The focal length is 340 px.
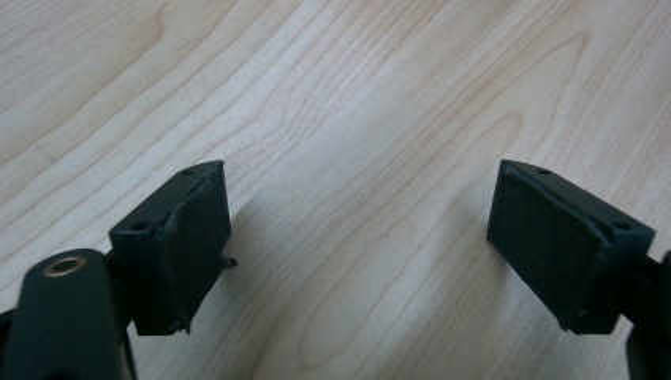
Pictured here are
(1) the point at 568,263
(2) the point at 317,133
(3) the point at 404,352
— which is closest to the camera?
(1) the point at 568,263

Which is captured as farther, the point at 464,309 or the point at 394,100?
the point at 394,100

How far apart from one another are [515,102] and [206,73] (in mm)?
110

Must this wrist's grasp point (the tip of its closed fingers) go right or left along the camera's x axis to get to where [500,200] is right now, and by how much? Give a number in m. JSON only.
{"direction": "right", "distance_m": 0.030}

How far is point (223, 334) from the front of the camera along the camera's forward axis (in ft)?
0.296

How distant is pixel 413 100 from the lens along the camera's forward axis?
0.119 m

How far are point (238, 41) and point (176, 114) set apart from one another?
0.121 feet

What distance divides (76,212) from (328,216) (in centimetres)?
7.6

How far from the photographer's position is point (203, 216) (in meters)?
0.076

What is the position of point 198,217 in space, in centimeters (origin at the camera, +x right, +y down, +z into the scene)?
(-2.9, 0.6, 7.5)

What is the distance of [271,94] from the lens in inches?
4.70

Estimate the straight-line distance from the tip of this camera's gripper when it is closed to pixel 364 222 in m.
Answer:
0.011

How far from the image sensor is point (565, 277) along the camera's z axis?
0.204 feet

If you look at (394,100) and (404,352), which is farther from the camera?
(394,100)

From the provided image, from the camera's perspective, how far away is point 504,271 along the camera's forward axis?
0.097 meters

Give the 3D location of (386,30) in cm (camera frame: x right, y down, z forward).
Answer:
(2.0, -6.1, 13.1)

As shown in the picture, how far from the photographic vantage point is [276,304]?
0.093 metres

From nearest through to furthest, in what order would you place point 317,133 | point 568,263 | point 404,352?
point 568,263
point 404,352
point 317,133

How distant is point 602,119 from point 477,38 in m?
0.052

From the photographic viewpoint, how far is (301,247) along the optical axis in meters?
0.099

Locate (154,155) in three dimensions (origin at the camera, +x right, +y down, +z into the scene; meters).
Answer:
(-0.058, -0.011, 0.110)

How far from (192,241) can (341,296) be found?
4.3 cm

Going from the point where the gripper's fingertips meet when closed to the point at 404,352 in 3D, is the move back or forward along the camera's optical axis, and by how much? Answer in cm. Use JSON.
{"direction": "back", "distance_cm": 2.4}

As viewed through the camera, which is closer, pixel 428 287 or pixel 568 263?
pixel 568 263

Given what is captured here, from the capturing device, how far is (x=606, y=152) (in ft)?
0.364

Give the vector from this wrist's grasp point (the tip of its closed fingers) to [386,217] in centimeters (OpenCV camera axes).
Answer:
(0.5, 0.2, -1.0)
